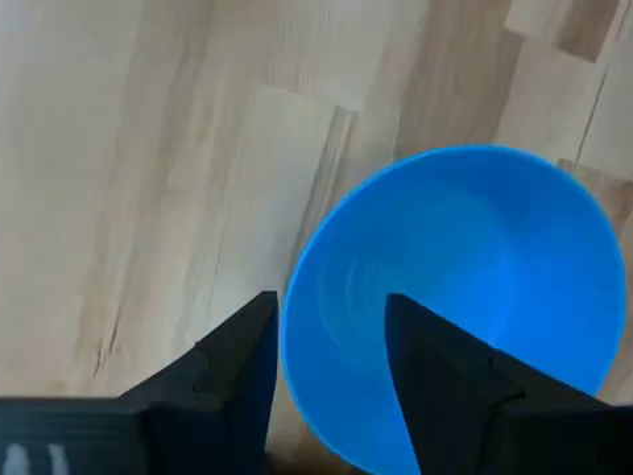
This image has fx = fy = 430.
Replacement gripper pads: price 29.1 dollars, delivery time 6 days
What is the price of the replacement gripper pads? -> 29.1 dollars
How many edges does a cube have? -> 12 edges
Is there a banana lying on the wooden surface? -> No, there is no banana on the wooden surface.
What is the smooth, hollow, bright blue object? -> It is a bowl.
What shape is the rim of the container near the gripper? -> Round, like an oval
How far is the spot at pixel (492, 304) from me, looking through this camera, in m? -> 0.183 metres
